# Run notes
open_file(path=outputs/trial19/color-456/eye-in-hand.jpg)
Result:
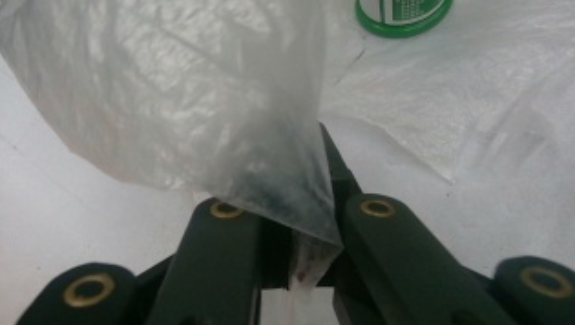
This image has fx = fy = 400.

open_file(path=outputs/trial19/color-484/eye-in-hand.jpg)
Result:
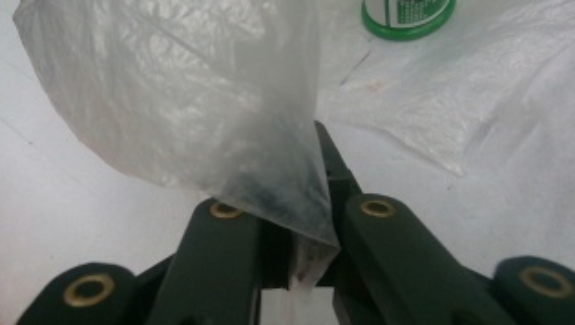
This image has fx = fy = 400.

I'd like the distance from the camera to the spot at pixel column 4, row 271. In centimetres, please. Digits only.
17.3
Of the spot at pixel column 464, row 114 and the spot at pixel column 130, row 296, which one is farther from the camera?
spot at pixel column 464, row 114
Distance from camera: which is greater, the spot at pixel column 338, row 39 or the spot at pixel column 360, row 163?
spot at pixel column 338, row 39
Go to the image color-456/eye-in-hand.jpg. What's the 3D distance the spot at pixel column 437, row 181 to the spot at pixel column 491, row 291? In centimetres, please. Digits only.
7.7
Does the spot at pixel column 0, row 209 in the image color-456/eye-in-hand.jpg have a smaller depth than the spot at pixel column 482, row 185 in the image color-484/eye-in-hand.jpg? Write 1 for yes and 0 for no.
0
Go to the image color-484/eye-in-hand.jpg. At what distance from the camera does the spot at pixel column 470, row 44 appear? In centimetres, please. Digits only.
16.6
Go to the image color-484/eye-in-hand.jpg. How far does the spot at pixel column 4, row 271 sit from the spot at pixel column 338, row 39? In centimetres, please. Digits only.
18.8
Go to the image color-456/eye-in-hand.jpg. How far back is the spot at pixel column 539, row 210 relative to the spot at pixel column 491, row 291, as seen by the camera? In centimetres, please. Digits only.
6.3
